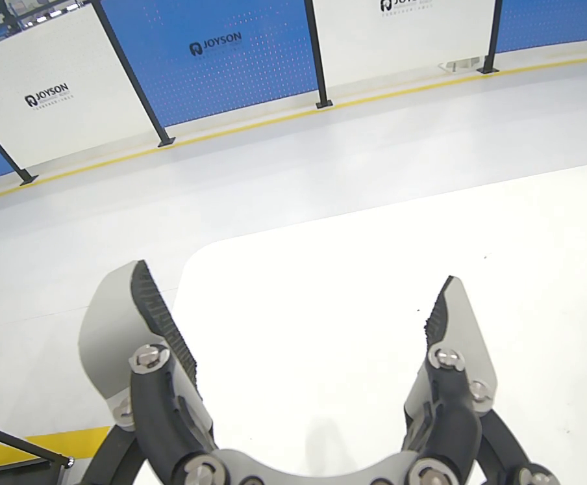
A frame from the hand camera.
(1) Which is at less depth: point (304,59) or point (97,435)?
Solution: Point (97,435)
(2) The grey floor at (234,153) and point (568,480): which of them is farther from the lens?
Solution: The grey floor at (234,153)
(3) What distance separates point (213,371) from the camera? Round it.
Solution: 0.3 m
